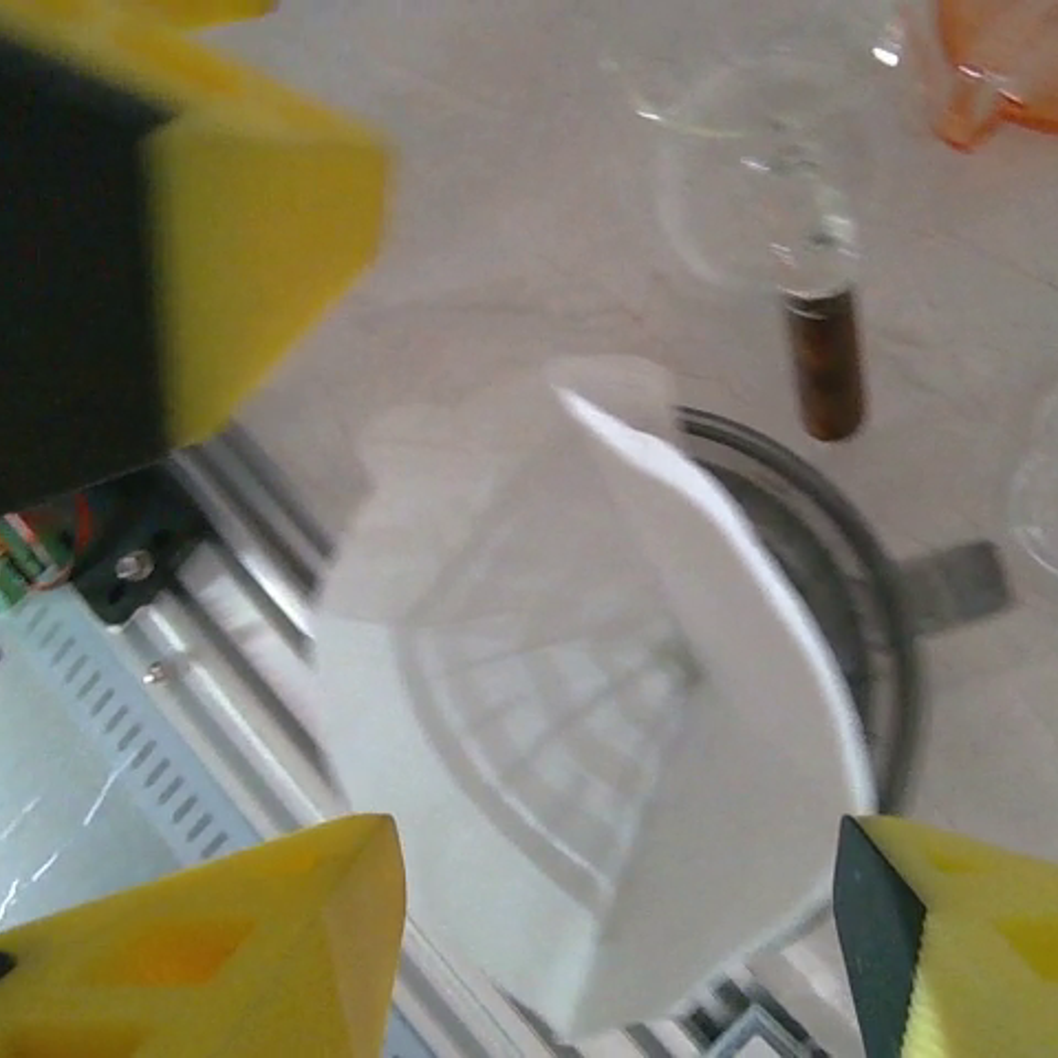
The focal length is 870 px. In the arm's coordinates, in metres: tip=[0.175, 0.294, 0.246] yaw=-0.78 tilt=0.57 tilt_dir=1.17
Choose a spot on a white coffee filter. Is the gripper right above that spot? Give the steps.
White coffee filter: pixel (618, 730)
Where the gripper would land: (729, 712)
Offset right in the image ≈ -0.025 m
Offset up in the image ≈ -0.003 m
Image right, in the arm's axes = (cos(yaw), sin(yaw)) = (cos(-0.78), sin(-0.78)) = (0.711, -0.703)
Image up, in the arm's axes = (-sin(yaw), cos(yaw)) = (0.703, 0.711)
Move = offset right * image right + offset up * image up = -0.025 * (0.711, -0.703) + (-0.003) * (0.703, 0.711) = (-0.020, 0.015) m
Target = tip + move = (0.175, 0.294) + (-0.020, 0.015) = (0.155, 0.309) m
Length of the move = sqrt((-0.020)^2 + 0.015^2) = 0.025 m
Lined up (within 0.02 m)? 0.025 >= 0.02, so no
